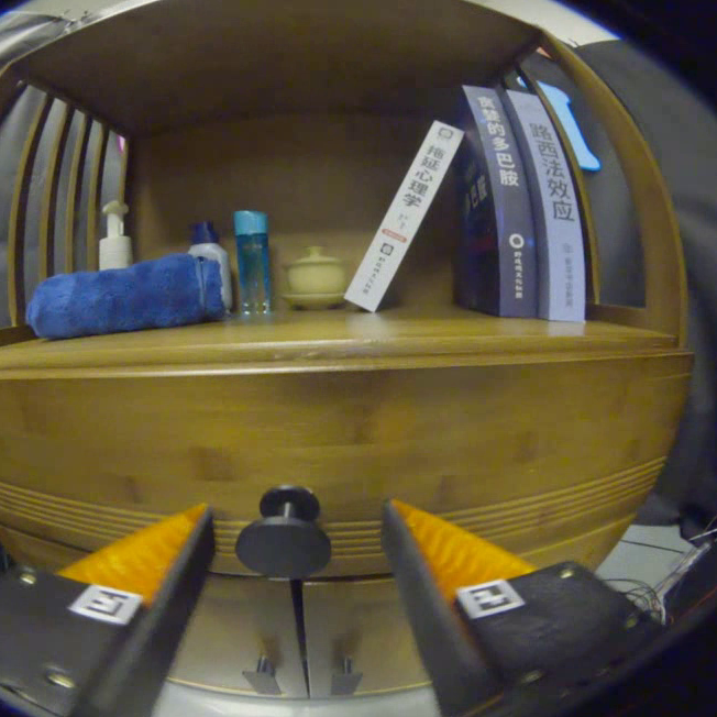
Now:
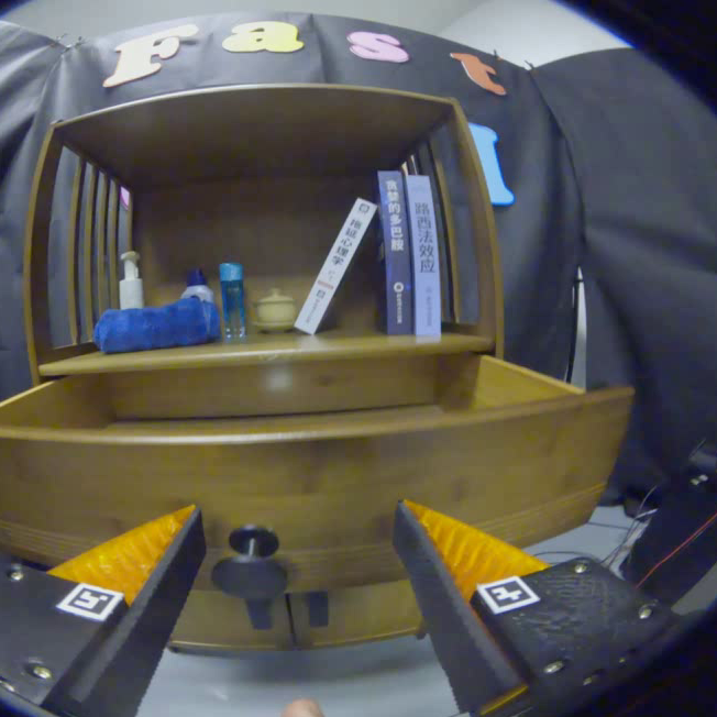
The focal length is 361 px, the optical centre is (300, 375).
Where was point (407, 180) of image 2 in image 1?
[509, 97]
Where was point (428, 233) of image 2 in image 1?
[556, 164]
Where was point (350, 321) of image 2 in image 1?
[420, 298]
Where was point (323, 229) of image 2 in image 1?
[385, 176]
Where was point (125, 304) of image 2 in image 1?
[108, 273]
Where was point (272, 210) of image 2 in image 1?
[315, 152]
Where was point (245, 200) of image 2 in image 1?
[279, 141]
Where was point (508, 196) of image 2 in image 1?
[593, 161]
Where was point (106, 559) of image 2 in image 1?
on the gripper
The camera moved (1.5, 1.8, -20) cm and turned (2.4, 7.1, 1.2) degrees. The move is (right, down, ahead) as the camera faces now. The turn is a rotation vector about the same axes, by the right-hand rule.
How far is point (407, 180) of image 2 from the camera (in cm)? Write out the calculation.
Match in image 1: (509, 97)
Lens distortion: too large to triangulate
Depth by eye ≈ 41.8 cm
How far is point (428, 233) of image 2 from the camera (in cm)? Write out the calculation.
Match in image 1: (556, 164)
Lens distortion: too large to triangulate
Depth by eye ≈ 43.1 cm
